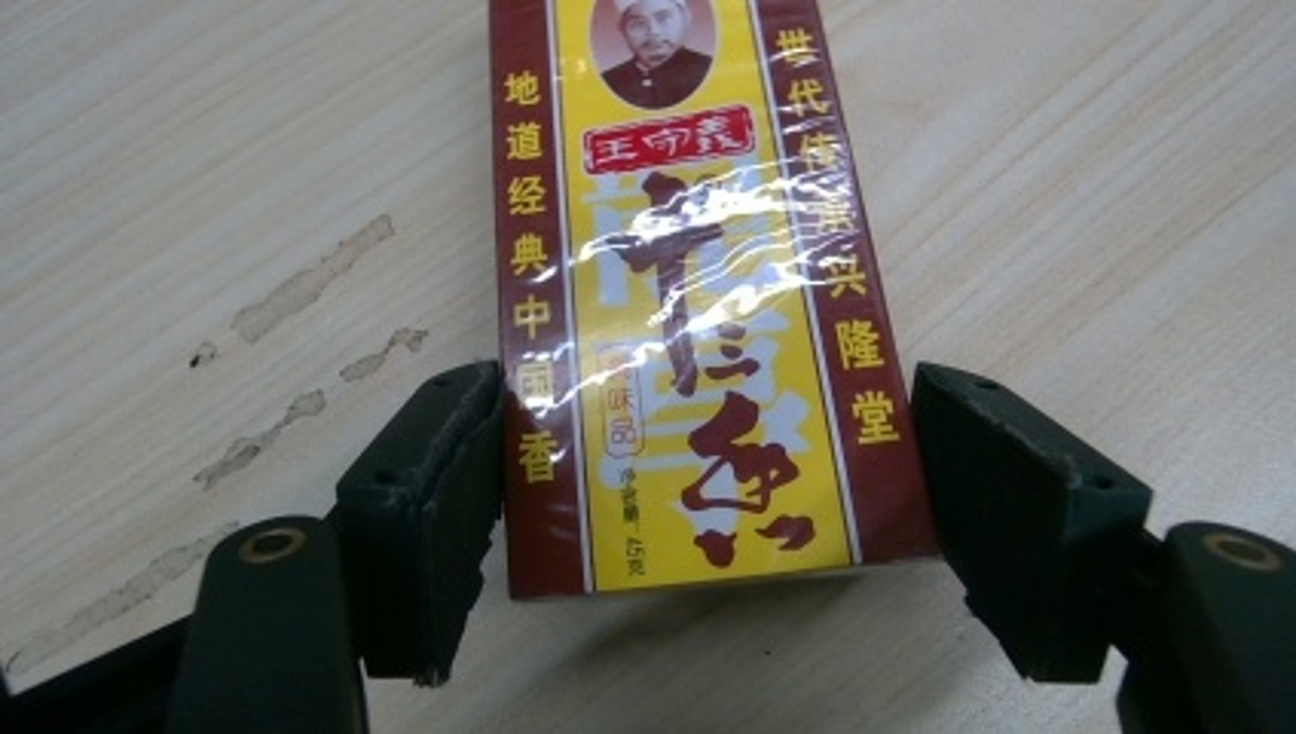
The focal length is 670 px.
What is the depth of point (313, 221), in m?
0.146
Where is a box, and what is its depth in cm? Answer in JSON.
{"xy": [713, 451], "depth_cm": 8.4}
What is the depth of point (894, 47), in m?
0.140
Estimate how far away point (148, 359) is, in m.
0.141
